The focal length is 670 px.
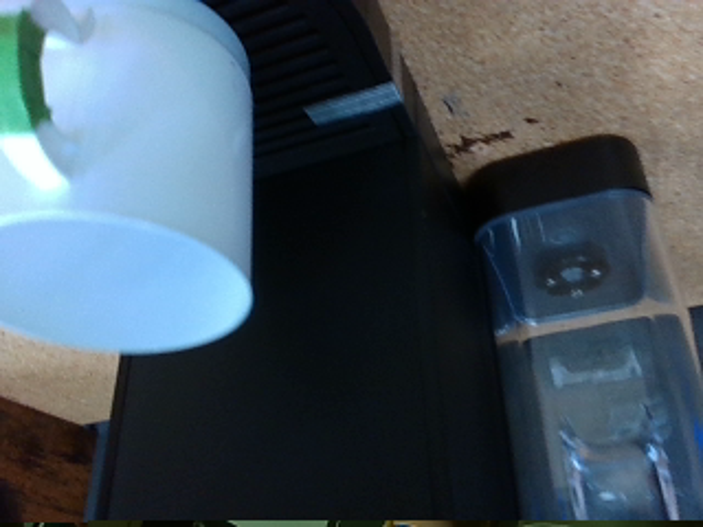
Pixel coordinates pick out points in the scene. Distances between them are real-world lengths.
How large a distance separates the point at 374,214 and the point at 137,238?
8.0 cm

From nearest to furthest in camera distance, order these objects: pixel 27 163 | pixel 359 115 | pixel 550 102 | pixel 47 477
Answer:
pixel 27 163, pixel 359 115, pixel 550 102, pixel 47 477

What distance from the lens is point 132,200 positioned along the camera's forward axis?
0.469 feet

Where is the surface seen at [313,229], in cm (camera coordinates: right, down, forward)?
(-1.8, -1.2, 24.1)

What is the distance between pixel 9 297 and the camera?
0.178 meters

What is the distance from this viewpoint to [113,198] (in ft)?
0.464

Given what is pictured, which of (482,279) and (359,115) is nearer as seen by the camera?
(359,115)

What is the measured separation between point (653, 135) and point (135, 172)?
0.233m

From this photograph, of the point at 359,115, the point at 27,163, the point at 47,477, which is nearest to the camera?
the point at 27,163

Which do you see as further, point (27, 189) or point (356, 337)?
point (356, 337)

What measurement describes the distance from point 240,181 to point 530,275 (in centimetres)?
15.3

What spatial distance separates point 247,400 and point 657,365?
14.6cm

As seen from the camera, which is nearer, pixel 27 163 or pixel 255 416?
pixel 27 163

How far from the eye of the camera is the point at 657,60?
0.257m

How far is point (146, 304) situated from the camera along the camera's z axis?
195mm

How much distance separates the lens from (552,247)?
0.287m

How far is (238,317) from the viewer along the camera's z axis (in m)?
0.182

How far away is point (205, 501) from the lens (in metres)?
0.206

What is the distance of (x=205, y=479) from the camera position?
20.9 cm

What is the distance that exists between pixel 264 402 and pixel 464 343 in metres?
0.072

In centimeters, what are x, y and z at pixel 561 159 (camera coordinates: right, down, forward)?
(8.7, -4.5, 29.5)

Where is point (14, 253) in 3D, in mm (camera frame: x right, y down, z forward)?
(-92, -2, 178)

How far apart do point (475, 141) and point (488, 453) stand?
0.136 meters
